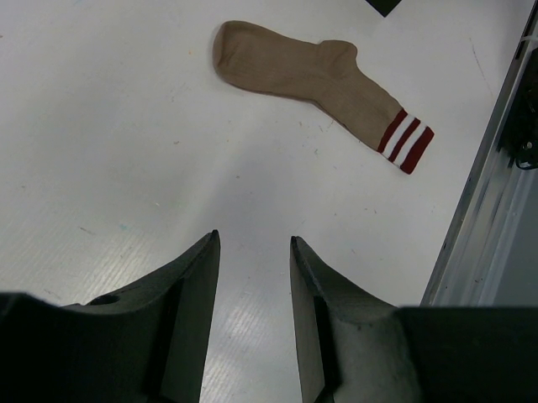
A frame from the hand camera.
- From the camera's view, which side of the tan-brown ribbed fabric sock at 261,60 faces away from the cuff, left or right, so a sideways reach there won't hit the cuff?
- Left.
- If the tan-brown ribbed fabric sock at 261,60 were stacked directly on top of the cuff, which way would the tan-brown ribbed fabric sock at 261,60 have to shift sideways in the image: right or left?
- Right.
- Printing this photo line by line beginning at the top, would the cuff start printing earlier than the tan-brown ribbed fabric sock at 261,60?
- No.
